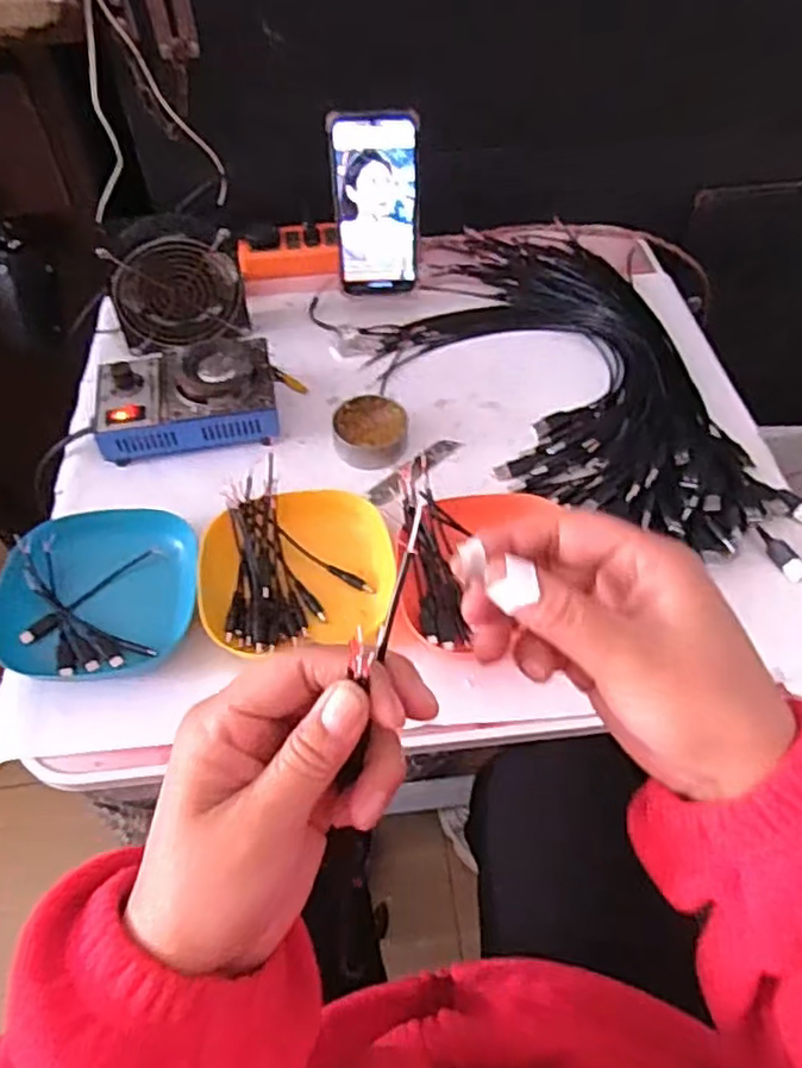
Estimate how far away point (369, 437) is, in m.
0.645
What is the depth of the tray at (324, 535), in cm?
57.3
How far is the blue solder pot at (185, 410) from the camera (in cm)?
65.9
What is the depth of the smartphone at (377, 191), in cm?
71.1
